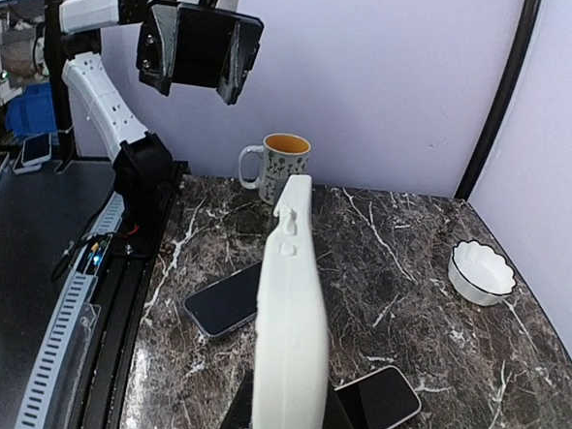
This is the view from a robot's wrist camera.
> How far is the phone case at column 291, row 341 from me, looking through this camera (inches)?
That's 2.4 inches.
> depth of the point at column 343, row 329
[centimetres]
Depth: 43.3 centimetres.
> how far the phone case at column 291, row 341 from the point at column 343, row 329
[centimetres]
~40.3 centimetres
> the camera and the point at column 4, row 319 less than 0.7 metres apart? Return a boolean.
true
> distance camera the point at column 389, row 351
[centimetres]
It's about 41.3 centimetres away.
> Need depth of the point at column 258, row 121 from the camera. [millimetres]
679 millimetres or so.
